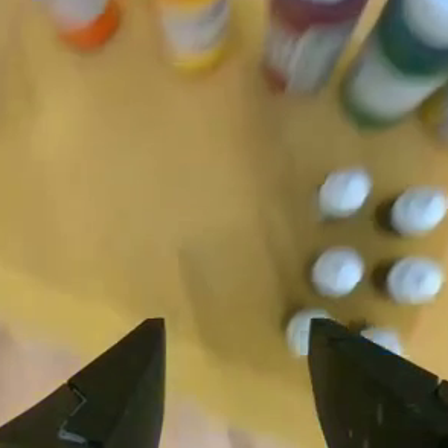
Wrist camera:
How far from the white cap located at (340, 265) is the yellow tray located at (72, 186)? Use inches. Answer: The Euclidean distance from the yellow tray located at (72, 186) to the white cap located at (340, 265) measures 5.2 in.
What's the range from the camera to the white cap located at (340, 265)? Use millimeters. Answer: Measured from the camera, the white cap located at (340, 265) is 192 mm away.
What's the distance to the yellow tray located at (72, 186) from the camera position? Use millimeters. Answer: Relative to the camera, the yellow tray located at (72, 186) sits at a depth of 241 mm.
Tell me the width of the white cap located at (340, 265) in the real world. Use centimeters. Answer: Width-wise, the white cap located at (340, 265) comes in at 2.1 cm.
